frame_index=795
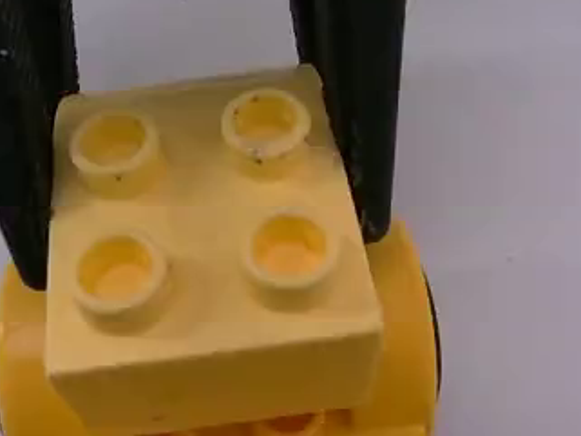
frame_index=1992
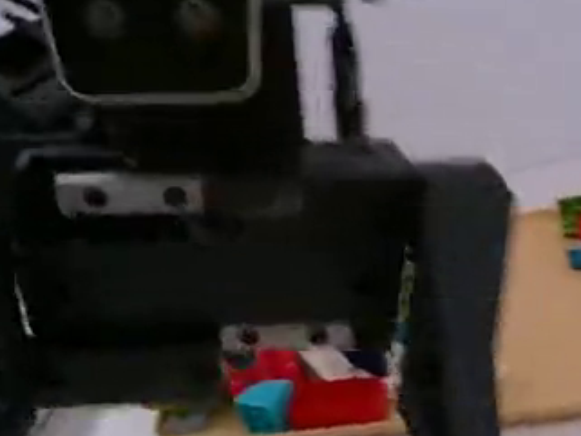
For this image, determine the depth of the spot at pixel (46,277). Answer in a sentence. The estimated depth of the spot at pixel (46,277) from the camera is 18.8 cm.
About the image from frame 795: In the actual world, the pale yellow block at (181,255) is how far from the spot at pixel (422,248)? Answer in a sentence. The segment joining the pale yellow block at (181,255) and the spot at pixel (422,248) has a length of 7.2 cm.
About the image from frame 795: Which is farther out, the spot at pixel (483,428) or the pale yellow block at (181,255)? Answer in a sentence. Given the spot at pixel (483,428) and the pale yellow block at (181,255), the farther one from the lens is the spot at pixel (483,428).
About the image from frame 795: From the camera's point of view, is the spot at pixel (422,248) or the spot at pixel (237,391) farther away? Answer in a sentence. In terms of distance to the camera, between the spot at pixel (237,391) and the spot at pixel (422,248) the larger belongs to the spot at pixel (422,248).
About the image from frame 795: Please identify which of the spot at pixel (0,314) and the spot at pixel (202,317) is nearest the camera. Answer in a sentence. Comparing the spot at pixel (0,314) and the spot at pixel (202,317), the smaller distance from the camera belongs to the spot at pixel (202,317).
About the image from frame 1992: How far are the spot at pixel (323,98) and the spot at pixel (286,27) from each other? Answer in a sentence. The actual distance between the spot at pixel (323,98) and the spot at pixel (286,27) is close to 62.7 cm.
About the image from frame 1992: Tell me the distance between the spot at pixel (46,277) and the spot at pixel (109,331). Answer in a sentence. The actual distance between the spot at pixel (46,277) and the spot at pixel (109,331) is close to 2.3 cm.
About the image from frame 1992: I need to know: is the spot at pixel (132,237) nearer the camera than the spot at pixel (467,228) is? no
